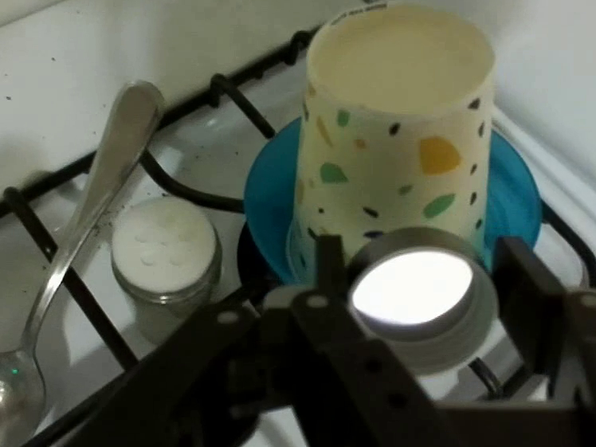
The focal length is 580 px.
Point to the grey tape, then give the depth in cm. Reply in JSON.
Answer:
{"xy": [446, 353], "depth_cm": 16.1}

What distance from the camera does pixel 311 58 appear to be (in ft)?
0.600

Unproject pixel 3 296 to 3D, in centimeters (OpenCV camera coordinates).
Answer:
(-14.4, 3.6, 29.1)

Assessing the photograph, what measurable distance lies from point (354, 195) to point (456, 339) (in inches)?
2.31

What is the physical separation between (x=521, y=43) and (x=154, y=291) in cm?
24.1

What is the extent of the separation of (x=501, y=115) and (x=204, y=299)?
0.721 ft

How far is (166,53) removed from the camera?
0.338 m

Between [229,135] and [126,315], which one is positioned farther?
[229,135]

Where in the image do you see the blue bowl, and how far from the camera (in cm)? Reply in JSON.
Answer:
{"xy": [272, 198], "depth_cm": 24.0}

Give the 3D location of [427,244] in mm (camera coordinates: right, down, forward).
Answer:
(35, 6, 158)

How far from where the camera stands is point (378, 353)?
10.0cm

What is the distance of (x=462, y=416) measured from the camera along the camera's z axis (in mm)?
94

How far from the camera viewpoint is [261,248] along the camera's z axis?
0.759 ft

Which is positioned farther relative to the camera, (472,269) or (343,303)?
(472,269)

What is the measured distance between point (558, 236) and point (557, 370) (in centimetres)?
22.2

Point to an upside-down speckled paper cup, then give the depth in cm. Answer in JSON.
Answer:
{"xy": [393, 154], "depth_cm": 17.8}

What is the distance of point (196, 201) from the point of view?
26.8cm

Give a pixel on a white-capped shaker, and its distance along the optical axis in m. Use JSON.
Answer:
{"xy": [167, 245], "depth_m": 0.219}

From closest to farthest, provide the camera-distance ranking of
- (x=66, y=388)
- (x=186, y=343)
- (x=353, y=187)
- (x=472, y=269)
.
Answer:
(x=186, y=343)
(x=472, y=269)
(x=353, y=187)
(x=66, y=388)

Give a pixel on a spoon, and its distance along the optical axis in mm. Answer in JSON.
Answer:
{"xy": [95, 201], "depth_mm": 253}

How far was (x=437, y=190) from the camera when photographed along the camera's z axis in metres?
0.190

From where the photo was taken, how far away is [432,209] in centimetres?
19.5
